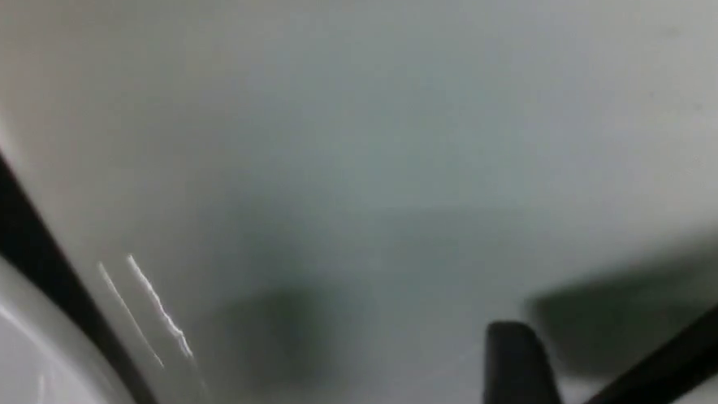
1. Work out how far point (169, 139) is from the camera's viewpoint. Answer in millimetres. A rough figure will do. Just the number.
98
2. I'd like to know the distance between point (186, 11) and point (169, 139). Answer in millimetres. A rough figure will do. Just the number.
19
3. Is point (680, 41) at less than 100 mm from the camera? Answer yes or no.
Yes
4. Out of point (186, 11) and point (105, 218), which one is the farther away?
point (105, 218)
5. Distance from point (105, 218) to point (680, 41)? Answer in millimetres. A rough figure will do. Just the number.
81
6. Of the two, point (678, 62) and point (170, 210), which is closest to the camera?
point (678, 62)
